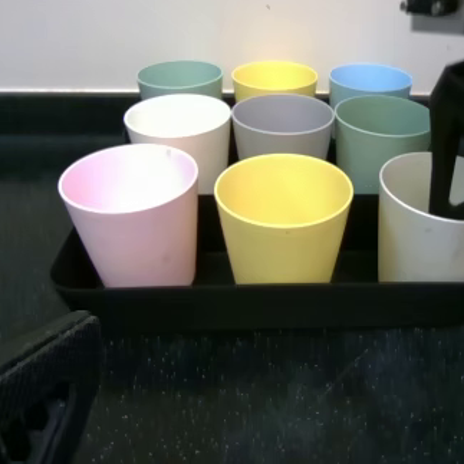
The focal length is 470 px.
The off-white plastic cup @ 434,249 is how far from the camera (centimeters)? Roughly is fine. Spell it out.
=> twenty-five centimetres
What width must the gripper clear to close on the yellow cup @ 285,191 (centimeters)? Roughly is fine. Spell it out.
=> seven centimetres
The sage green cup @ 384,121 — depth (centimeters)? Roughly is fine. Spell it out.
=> thirty-eight centimetres
